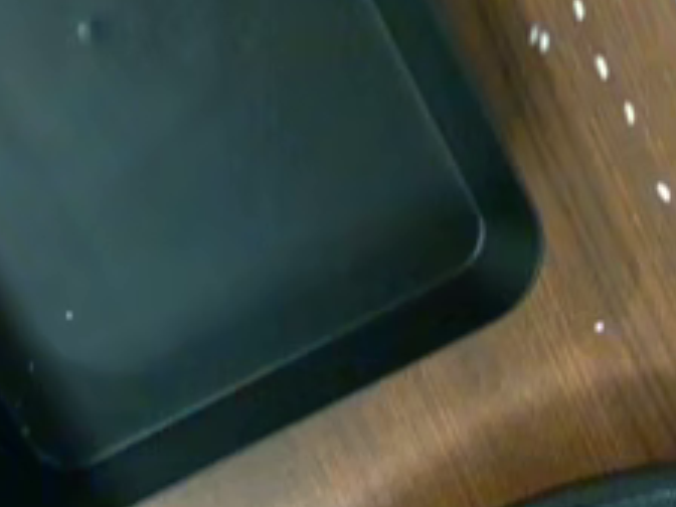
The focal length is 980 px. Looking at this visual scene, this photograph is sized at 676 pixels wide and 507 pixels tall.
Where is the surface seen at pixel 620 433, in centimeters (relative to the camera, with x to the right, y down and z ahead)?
(9.6, 6.1, 33.4)

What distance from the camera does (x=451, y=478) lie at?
0.333 m

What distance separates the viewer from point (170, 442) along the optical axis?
321 millimetres

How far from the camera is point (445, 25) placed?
0.967ft

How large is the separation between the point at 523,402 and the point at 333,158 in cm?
10.4

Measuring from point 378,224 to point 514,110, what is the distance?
58 millimetres

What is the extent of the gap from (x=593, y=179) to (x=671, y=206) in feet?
0.092

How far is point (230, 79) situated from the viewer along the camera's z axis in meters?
0.314

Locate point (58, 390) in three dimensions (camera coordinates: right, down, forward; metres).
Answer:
(-0.092, 0.045, 0.324)

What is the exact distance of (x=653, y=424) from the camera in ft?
1.096

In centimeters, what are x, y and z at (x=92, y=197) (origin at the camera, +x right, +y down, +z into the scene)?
(-8.0, -1.8, 31.7)

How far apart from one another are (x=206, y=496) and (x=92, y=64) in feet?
0.483

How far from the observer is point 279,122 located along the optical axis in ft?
1.037

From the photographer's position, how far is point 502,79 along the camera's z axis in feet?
1.046

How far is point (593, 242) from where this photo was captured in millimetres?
326

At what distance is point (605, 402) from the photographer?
0.333 meters

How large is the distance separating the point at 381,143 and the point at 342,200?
0.023m

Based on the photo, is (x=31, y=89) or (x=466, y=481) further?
(x=466, y=481)
